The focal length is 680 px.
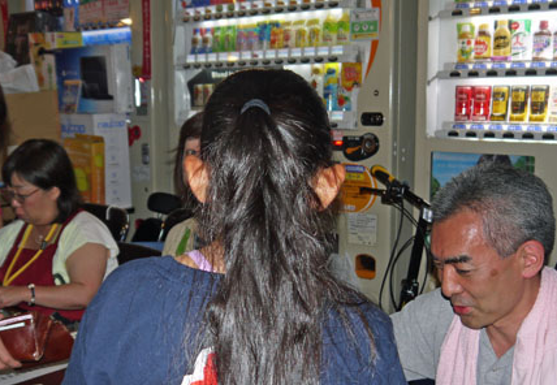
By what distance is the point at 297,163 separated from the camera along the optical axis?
1048mm

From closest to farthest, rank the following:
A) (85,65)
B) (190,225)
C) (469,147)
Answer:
(190,225)
(469,147)
(85,65)

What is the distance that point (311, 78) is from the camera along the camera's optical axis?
4.86 meters

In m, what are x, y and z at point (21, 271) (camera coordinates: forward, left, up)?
(3.11, 1.20, -0.37)

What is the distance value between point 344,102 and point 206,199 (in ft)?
11.6

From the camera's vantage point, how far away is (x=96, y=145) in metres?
5.72

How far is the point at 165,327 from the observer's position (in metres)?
1.02

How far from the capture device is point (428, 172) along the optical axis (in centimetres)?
437

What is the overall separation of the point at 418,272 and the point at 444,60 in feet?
4.42

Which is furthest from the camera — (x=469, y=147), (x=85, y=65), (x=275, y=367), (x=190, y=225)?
(x=85, y=65)

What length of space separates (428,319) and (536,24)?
106 inches

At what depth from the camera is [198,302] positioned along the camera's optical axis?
1.02 meters

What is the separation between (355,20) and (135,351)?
143 inches

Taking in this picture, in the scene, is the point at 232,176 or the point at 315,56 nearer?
the point at 232,176

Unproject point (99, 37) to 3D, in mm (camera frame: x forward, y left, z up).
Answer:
(6104, 1600, 1387)

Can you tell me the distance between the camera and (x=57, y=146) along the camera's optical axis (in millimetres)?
3203

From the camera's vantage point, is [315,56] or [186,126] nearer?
[186,126]

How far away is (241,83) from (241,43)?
4.15 m

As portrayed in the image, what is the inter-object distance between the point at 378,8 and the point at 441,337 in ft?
8.82

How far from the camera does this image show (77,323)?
3002 millimetres

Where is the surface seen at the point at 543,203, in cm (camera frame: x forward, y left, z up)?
(181, -69, -3)

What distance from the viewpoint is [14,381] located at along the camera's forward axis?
240cm
